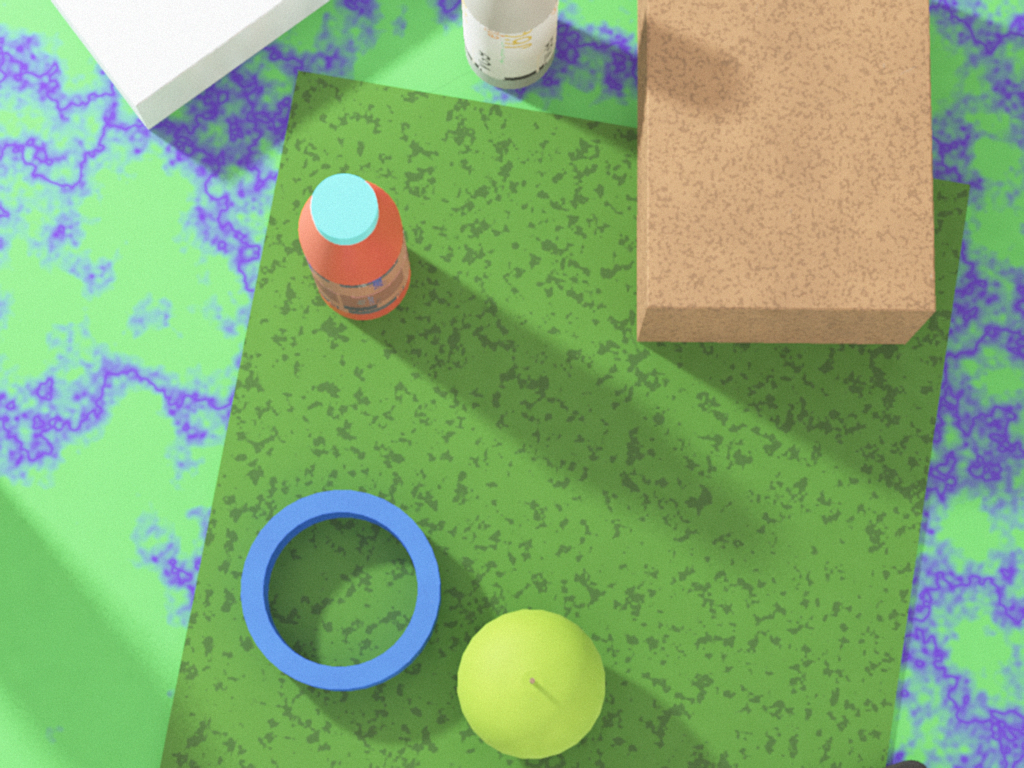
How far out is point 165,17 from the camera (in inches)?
45.31

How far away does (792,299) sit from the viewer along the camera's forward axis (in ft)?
3.546

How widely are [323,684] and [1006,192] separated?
0.430 metres

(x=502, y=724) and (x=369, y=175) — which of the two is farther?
(x=369, y=175)

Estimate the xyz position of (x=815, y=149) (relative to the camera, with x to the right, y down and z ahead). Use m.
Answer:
(0.145, -0.112, 1.093)

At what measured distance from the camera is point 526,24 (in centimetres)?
109.1

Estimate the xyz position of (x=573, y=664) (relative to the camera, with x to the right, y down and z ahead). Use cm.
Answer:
(2.9, 13.2, 107.7)

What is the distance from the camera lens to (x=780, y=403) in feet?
3.804

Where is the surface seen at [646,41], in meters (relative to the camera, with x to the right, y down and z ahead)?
(0.065, -0.166, 1.109)

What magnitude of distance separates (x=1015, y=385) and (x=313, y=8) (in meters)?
0.410

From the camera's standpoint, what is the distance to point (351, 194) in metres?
1.032

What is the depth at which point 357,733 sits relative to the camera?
1131 millimetres

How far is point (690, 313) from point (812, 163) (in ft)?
0.303

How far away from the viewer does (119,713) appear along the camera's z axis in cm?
113.5

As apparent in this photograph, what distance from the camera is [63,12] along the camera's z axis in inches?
45.77

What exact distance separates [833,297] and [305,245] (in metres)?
0.250

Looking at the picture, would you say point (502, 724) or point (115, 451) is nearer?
point (502, 724)

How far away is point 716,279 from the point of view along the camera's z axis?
1.082 metres

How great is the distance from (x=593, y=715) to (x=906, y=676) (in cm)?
16.6

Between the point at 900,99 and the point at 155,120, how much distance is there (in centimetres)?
37.9
